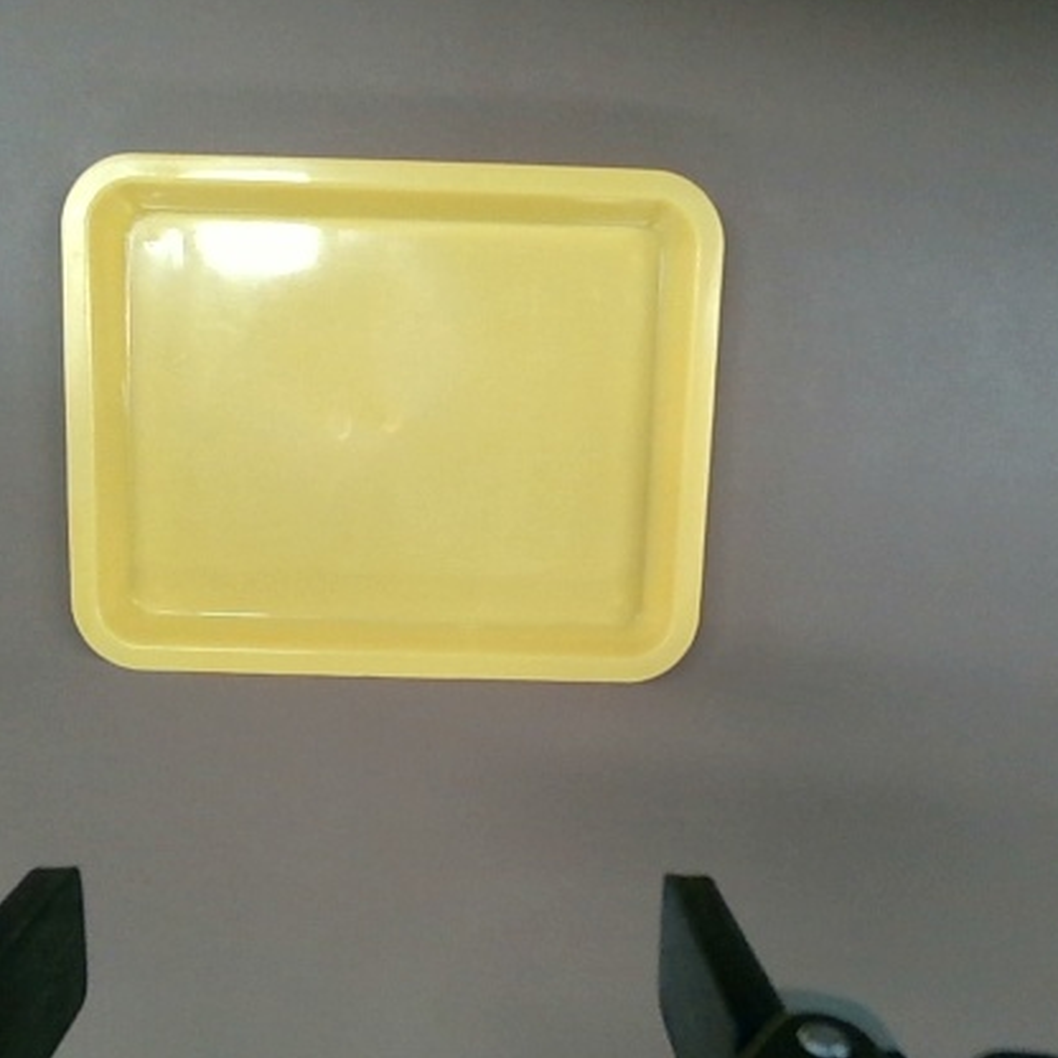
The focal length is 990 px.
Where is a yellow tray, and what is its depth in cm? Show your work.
Pixel: (113, 433)
Edges: (66, 410), (709, 428)
Apparent size = √((709 − 66)² + (428 − 410)²) = 643 px
Actual size ≈ 33.3 cm
Depth = focal length × actual size ÷ apparent size = 990 × 33.3 ÷ 643 = 51.3 cm
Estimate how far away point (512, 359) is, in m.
0.531
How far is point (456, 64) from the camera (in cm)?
50.9
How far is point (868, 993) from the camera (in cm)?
58.5
